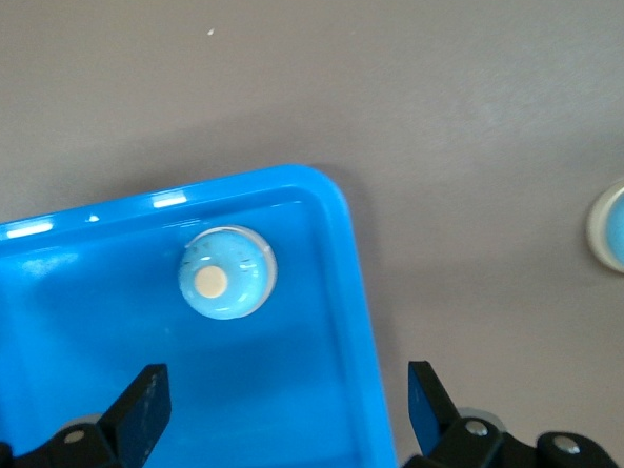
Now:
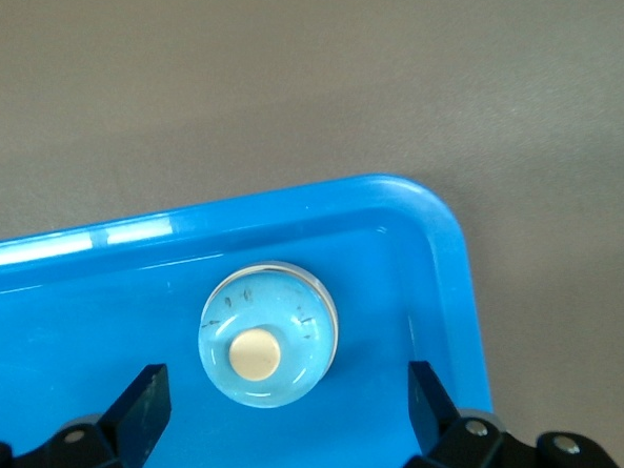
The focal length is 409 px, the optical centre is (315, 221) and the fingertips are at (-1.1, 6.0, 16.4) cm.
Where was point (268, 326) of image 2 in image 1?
[219, 264]
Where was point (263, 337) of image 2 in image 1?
[216, 270]
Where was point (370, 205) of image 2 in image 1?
[287, 185]
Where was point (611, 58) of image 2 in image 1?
[463, 78]
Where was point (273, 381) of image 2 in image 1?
[222, 298]
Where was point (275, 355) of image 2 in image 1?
[223, 282]
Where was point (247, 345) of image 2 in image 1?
[206, 276]
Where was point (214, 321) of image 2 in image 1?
[186, 262]
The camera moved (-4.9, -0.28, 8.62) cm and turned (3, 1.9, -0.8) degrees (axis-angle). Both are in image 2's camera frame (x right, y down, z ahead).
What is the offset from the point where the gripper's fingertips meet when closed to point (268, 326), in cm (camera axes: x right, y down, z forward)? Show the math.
In image 1: (219, 264)
Lens distortion: small
Corrected for the turn = (219, 264) rotated by (-3, -1.9, 0.8) degrees = (203, 285)
Disparity in x = 203 - 268 = -65 px
Pixels from centre = 203 - 315 = -112 px
Depth = (focal length × move right - pixels from centre × move ahead) / disparity = (409 × (-4.9) - (-112) × 8.62) / (-65) = (-2004.1 - (-965.44)) / (-65) = -1038.66 / (-65) = 16.0 cm
Right of the camera = (x - centre x) × depth / focal length = (268 - 315) × 16.0 / 409 = -1.8 cm
Down from the camera = (y - centre y) × depth / focal length = (326 - 221) × 16.0 / 409 = 4.1 cm
From the fingertips = (right, down, depth) - fingertips = (-1.8, 4.1, 16.0) - (-1.1, 6.0, 16.4) = (-0.7, -1.9, -0.4) cm
Between the fingers? no
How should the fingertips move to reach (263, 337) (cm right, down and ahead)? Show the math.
In image 1: (216, 270)
Lens distortion: small
Corrected for the turn = (216, 270) rotated by (-3, -1.9, 0.8) degrees = (200, 291)
Disparity in x = 200 - 263 = -63 px
Pixels from centre = 200 - 315 = -115 px
Depth = (focal length × move right - pixels from centre × move ahead) / disparity = (409 × (-4.9) - (-115) × 8.62) / (-63) = (-2004.1 - (-991.3)) / (-63) = -1012.8 / (-63) = 16.1 cm
Right of the camera = (x - centre x) × depth / focal length = (263 - 315) × 16.1 / 409 = -2.0 cm
Down from the camera = (y - centre y) × depth / focal length = (337 - 221) × 16.1 / 409 = 4.6 cm
From the fingertips = (right, down, depth) - fingertips = (-2.0, 4.6, 16.1) - (-1.1, 6.0, 16.4) = (-0.9, -1.4, -0.3) cm
Between the fingers? maybe
